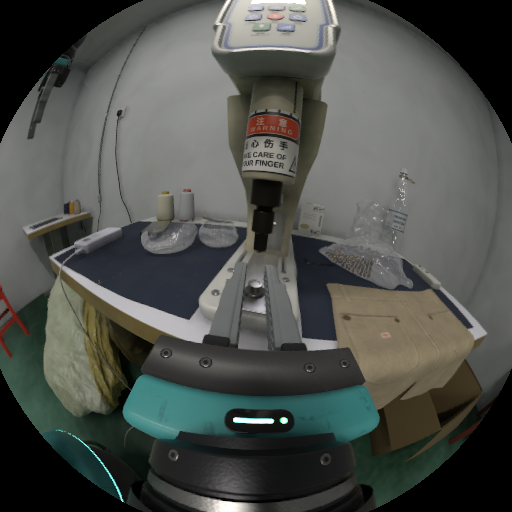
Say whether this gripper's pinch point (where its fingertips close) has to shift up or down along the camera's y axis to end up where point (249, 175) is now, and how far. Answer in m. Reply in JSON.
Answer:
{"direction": "up", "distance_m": 0.081}

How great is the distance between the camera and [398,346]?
0.13 meters

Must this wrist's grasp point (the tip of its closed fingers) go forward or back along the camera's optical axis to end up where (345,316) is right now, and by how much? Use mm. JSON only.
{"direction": "forward", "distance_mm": 20}

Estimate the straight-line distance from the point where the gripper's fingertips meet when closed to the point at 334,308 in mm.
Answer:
128

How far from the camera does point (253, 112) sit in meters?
0.11

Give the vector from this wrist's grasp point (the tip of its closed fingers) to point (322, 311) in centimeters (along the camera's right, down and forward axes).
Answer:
(8.9, 5.9, 3.7)

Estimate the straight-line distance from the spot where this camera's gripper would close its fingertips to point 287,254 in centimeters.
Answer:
16.1

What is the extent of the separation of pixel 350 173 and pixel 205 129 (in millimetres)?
653

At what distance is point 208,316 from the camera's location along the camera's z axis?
0.550ft

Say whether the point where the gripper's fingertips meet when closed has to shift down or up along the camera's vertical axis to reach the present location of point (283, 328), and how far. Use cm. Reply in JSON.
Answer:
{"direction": "down", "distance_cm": 2.3}

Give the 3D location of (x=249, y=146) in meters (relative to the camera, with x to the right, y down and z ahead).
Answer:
(-0.005, -0.091, 0.120)

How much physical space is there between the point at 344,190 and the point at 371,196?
5.23 inches

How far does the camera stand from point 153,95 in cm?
50.9

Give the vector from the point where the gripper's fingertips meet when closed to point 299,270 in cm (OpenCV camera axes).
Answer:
(8.4, 1.3, 14.7)

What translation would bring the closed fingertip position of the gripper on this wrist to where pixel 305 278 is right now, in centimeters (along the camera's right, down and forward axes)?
(8.8, 2.5, 11.9)

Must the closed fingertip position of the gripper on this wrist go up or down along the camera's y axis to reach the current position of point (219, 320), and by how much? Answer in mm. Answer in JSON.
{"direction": "down", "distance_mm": 19}

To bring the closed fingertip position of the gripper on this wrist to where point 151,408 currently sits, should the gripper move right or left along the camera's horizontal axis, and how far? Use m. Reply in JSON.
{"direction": "left", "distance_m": 0.029}

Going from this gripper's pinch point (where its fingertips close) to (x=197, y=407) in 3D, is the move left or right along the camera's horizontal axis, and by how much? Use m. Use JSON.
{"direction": "left", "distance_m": 0.016}

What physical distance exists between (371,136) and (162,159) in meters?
0.98

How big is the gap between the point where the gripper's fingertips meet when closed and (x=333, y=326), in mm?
118
